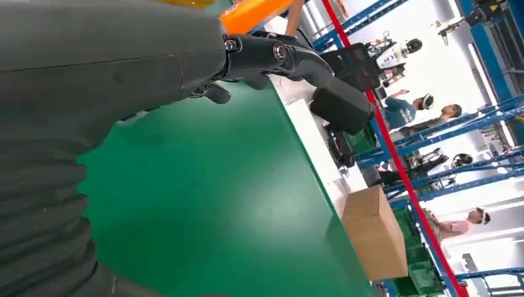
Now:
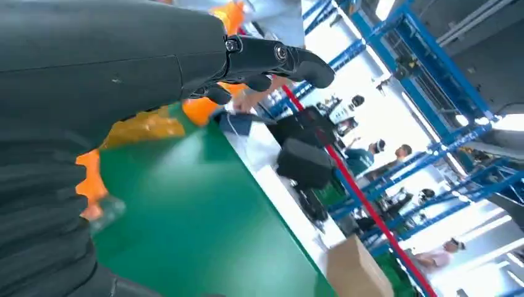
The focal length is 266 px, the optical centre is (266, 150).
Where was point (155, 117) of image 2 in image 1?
hidden
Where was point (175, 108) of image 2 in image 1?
hidden
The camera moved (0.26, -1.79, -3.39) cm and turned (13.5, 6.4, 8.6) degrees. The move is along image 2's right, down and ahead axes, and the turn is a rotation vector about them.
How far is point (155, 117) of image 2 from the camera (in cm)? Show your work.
Same point in image 1: hidden, so can't triangulate
Estimated depth ~ 55.0 cm
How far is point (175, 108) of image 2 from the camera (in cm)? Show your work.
Same point in image 1: hidden, so can't triangulate
Estimated depth ~ 66.4 cm
